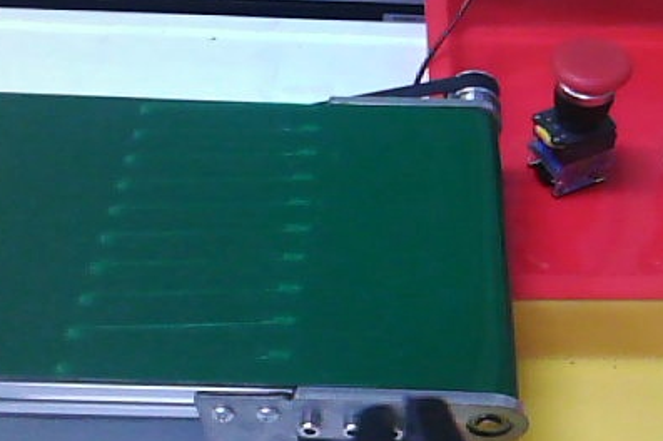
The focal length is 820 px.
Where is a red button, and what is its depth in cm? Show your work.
Pixel: (593, 69)
Endpoints: (555, 68), (630, 68)
Apparent span = 630 - 555 = 75 px
Actual span ≈ 3.4 cm
Depth = focal length × actual span / apparent span = 820 × 3.4 / 75 = 37.2 cm
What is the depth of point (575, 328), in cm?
36.0
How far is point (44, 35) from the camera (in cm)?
51.7
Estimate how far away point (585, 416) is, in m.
0.349
